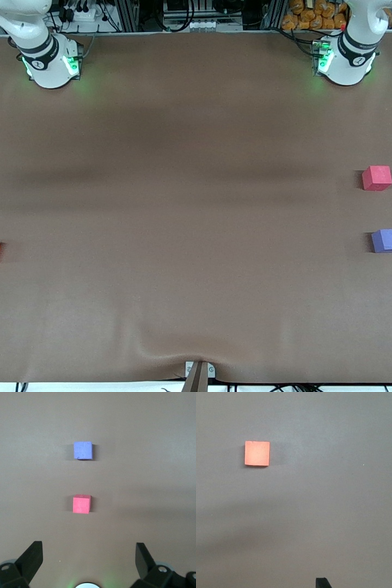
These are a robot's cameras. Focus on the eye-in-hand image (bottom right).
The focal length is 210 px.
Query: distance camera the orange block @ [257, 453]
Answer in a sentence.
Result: The range from the camera to the orange block @ [257, 453] is 0.550 m.
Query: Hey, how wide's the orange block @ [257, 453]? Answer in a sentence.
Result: To grasp the orange block @ [257, 453], the gripper must open about 0.067 m.
